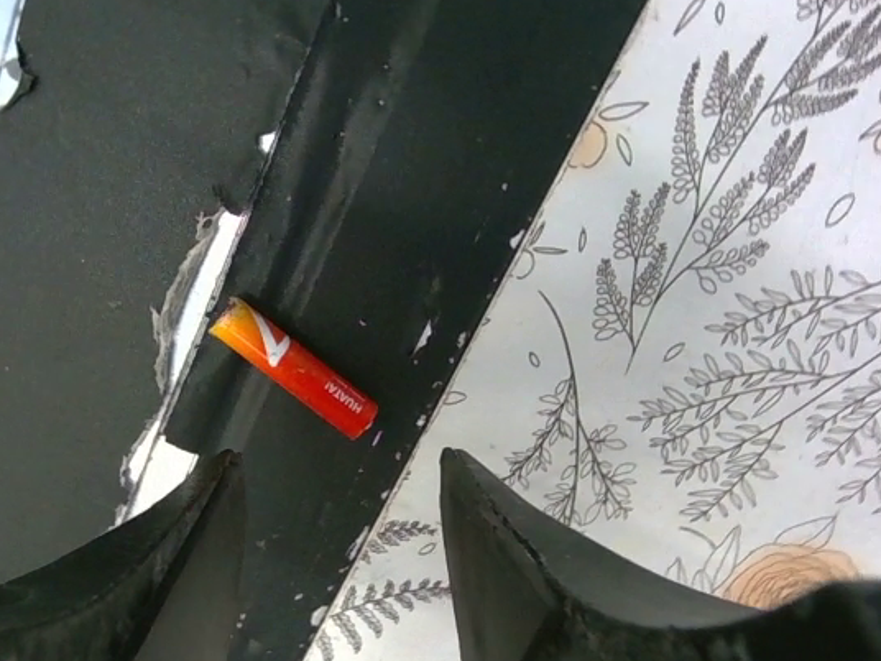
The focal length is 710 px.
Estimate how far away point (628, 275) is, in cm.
16.6
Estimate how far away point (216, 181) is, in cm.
15.9
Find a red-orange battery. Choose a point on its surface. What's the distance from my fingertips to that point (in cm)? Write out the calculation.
Where the fingertips would meet: at (341, 465), depth ≈ 14.9 cm
Red-orange battery: at (244, 329), depth ≈ 16.3 cm
Ahead = object depth - fingertip depth = 16.3 - 14.9 = 1.4 cm
Right of the fingertips ≈ -2.2 cm
Down from the fingertips ≈ -2.9 cm
Straight-line distance = √(ahead² + right² + down²) = √(1.4² + (-2.2)² + (-2.9)²) = 3.9 cm
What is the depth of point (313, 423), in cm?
17.9
